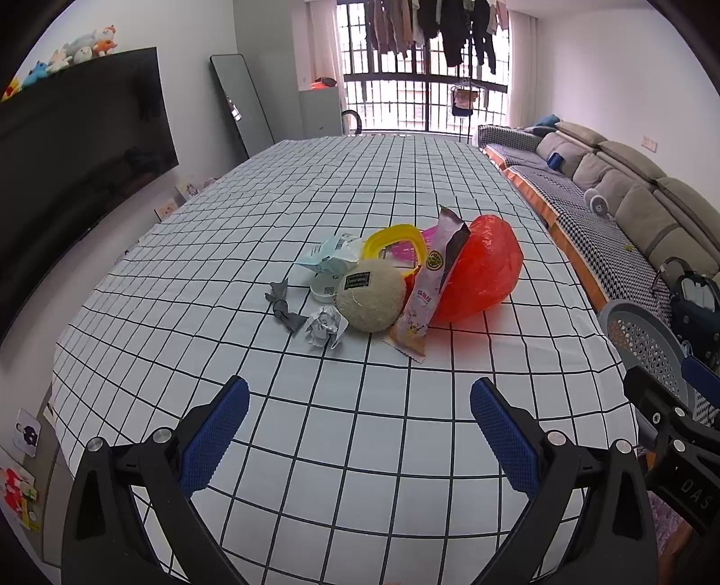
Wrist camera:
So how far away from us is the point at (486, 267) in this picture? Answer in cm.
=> 20.0 centimeters
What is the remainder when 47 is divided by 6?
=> The remainder is 5.
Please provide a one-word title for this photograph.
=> Clutter
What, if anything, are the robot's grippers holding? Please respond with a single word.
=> Nothing
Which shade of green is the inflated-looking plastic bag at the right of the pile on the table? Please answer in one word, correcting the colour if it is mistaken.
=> Red
